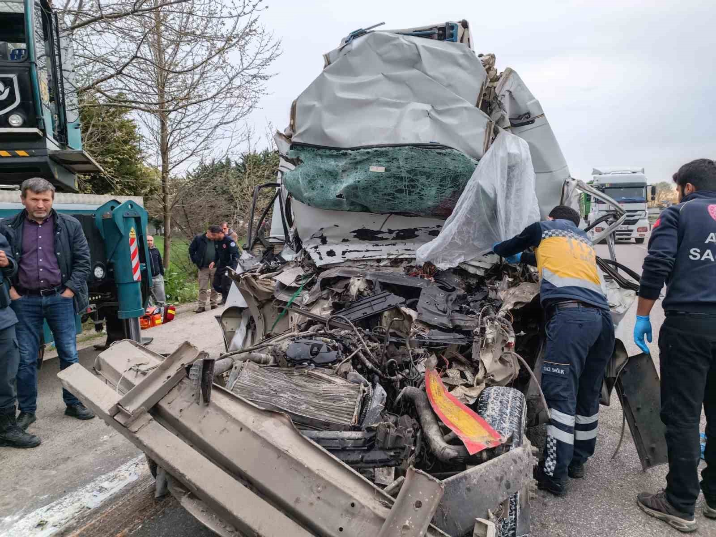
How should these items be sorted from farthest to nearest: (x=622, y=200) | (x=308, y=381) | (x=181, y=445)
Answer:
(x=622, y=200)
(x=308, y=381)
(x=181, y=445)

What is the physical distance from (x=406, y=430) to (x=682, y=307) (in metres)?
1.90

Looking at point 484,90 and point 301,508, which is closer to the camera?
point 301,508

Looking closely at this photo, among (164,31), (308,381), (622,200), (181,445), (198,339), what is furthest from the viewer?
(622,200)

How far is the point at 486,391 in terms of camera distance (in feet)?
8.56

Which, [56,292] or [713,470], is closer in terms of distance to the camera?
[713,470]

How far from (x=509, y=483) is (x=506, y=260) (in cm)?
204

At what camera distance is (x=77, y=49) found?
24.5 feet

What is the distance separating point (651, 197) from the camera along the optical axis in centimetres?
2055

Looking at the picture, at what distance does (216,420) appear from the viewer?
189 cm

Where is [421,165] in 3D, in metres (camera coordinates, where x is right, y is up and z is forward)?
(0.47, 0.76, 3.49)

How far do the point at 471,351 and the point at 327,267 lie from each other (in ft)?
4.40

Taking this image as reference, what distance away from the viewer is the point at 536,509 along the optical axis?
9.12 ft

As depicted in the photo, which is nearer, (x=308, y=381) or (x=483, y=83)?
(x=308, y=381)

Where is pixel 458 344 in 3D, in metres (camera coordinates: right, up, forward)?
(0.62, -0.47, 2.92)

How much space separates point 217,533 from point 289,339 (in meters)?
1.19

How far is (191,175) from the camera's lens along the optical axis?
13.0m

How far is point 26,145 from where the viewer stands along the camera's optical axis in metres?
4.89

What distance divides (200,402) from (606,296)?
267cm

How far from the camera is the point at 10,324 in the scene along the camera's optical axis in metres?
3.45

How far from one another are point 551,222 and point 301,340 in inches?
74.8

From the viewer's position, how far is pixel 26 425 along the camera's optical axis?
147 inches

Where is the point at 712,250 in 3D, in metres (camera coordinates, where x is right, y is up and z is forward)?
(2.04, 0.10, 2.73)
